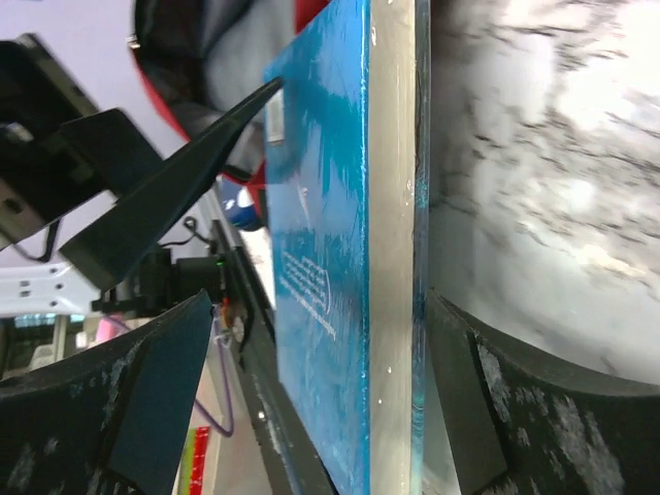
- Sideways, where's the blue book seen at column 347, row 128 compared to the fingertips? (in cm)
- 1.1 cm right
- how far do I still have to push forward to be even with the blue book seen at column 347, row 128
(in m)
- 0.042 m
